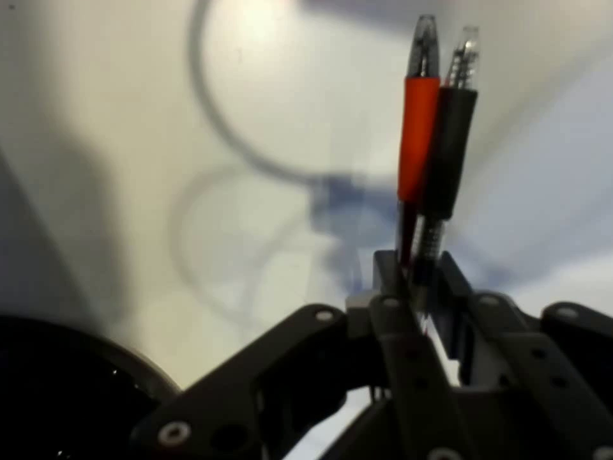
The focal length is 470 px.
If you measured straight from the point at (76,53) to the point at (170,40) with a ruler, what would you get (cm)? Just the number.

3.9

Estimate depth: the point at (173,128). Use cm. Just the number.

20.4

How far back from the lens is the point at (170,40) (cm)? Just the number.

18.9

Would you say the point at (122,257) or the point at (76,53) is farther from the camera?

point at (122,257)

How far away from the viewer does the point at (22,124) sit (cm)? Just the number.

20.9

I'd like to know the distance between the point at (22,124) and the point at (157,191). Use cm. Just the number.

6.2

Looking at this photo, what's the depth of the point at (157,191) (cm)? Just the number.

21.7

